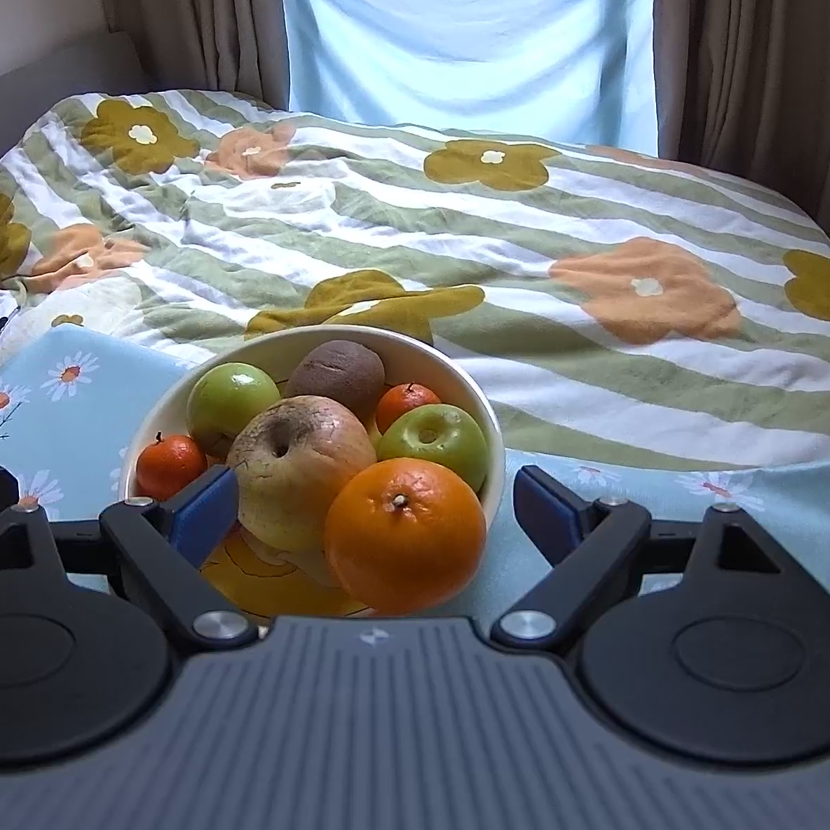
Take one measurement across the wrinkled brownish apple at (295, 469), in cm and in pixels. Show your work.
Actual size ≈ 7.2 cm
Opposite edges: (263, 543), (328, 398)
Size in the image = sqrt((328 - 263)^2 + (543 - 398)^2) = 159 px
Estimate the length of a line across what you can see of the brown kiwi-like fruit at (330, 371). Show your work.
Actual size ≈ 5.1 cm
Opposite edges: (299, 362), (385, 389)
Size in the image = sqrt((385 - 299)^2 + (389 - 362)^2) = 90 px
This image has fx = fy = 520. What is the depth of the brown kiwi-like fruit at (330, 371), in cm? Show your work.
Depth = focal length * actual size / size in the image = 520 * 5.1 / 90 = 29.5 cm
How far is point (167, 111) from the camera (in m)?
1.27
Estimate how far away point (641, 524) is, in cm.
8.1
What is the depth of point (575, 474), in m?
0.27
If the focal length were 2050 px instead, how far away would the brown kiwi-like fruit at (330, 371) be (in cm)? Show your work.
Depth = focal length * actual size / size in the image = 2050 * 5.1 / 90 = 116.2 cm
